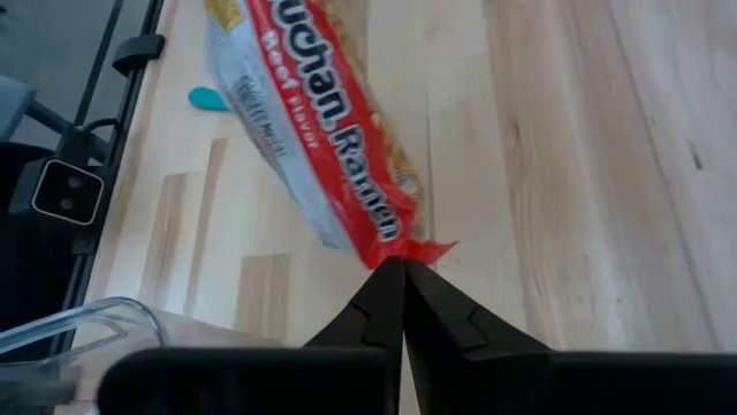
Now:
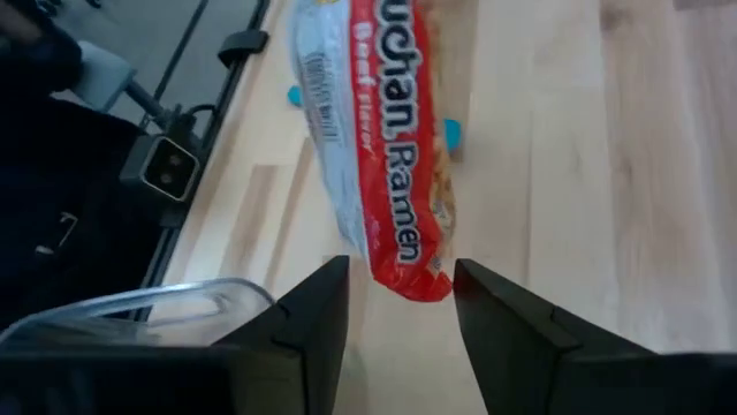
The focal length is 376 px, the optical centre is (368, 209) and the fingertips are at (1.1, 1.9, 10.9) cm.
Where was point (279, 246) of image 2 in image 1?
[197, 255]
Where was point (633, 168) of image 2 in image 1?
[519, 126]
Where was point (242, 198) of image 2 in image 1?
[155, 212]
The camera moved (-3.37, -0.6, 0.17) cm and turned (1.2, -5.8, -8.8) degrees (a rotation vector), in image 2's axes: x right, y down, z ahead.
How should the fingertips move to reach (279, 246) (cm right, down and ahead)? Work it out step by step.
Same point in image 1: (197, 255)
Lens distortion: small
With the camera's turn undone = (197, 255) rotated by (-1.2, 5.8, 8.8) degrees = (235, 238)
Shift in x = 235 − 279 = -44 px
Pixels from centre = 235 − 368 = -133 px
Depth = (focal length × move right − pixels from centre × move ahead) / shift = (376 × (-3.37) − (-133) × 0.17) / (-44) = (-1267.12 − (-22.61)) / (-44) = -1244.51 / (-44) = 28.3 cm
Right of the camera = (x − centre x) × depth / focal length = (279 − 368) × 28.3 / 376 = -6.7 cm
Down from the camera = (y − centre y) × depth / focal length = (246 − 209) × 28.3 / 376 = 2.8 cm
Offset = (right, down, depth) − fingertips = (-6.7, 2.8, 28.3) − (1.1, 1.9, 10.9) = (-7.8, 0.9, 17.4) cm
Between the fingers? no
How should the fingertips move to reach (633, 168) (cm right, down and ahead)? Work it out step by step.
Same point in image 1: (519, 126)
Lens distortion: small
With the camera's turn undone = (519, 126) rotated by (-1.2, 5.8, 8.8) degrees = (575, 158)
Shift in x = 575 − 633 = -58 px
Pixels from centre = 575 − 368 = 207 px
Depth = (focal length × move right − pixels from centre × move ahead) / shift = (376 × (-3.37) − 207 × 0.17) / (-58) = (-1267.12 − 35.19) / (-58) = -1302.31 / (-58) = 22.5 cm
Right of the camera ≈ 16.1 cm
Down from the camera ≈ -2.5 cm
Offset = (right, down, depth) − fingertips = (16.1, -2.5, 22.5) − (1.1, 1.9, 10.9) = (15.0, -4.4, 11.6) cm
Between the fingers? no
